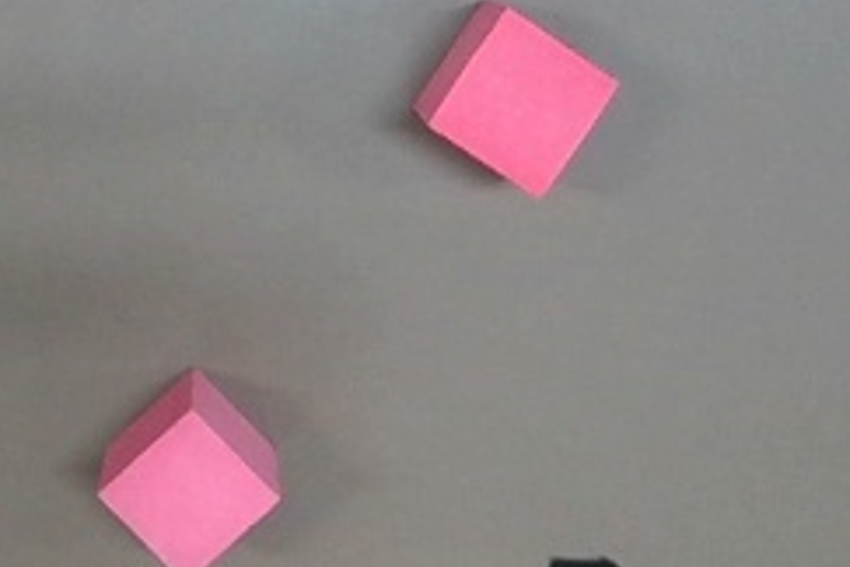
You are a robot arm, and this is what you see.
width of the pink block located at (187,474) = 3 inches
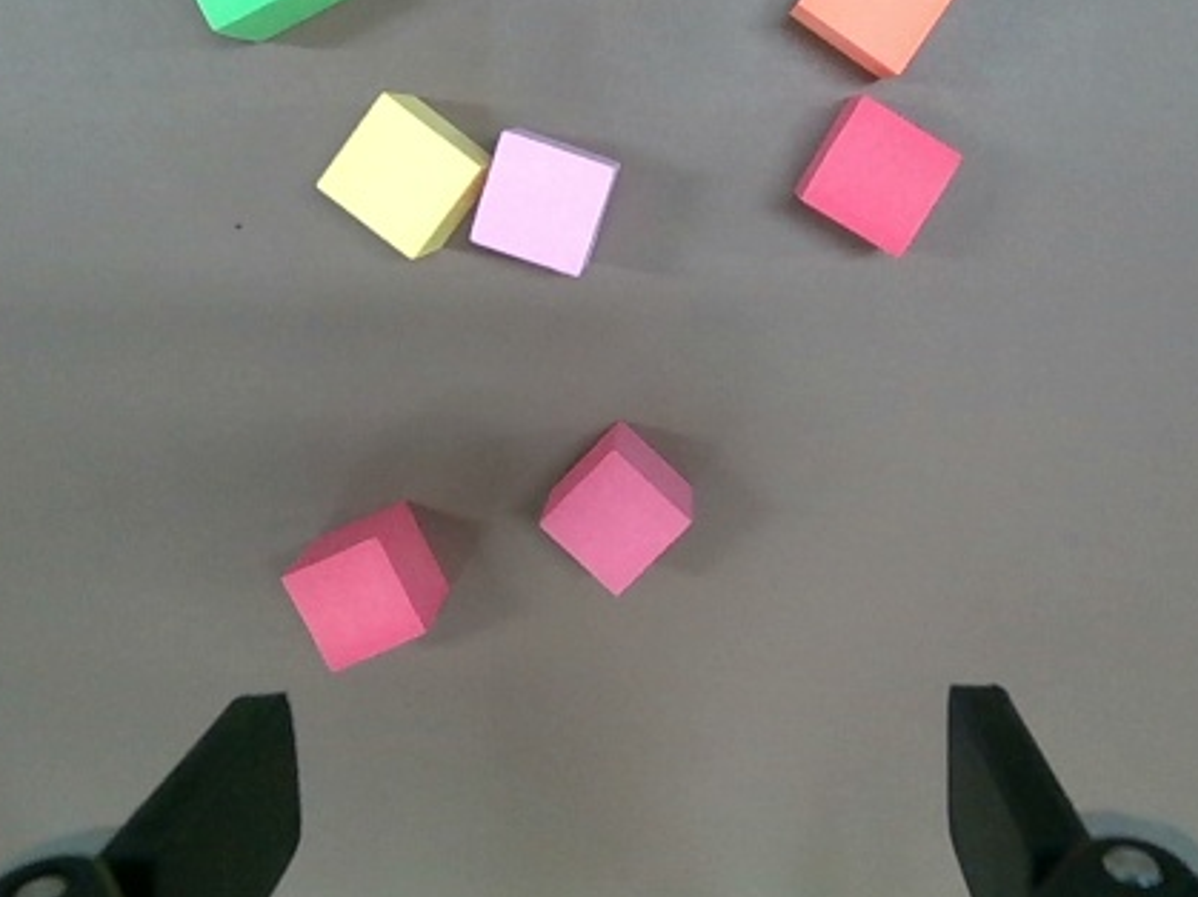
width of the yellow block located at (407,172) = 3 inches
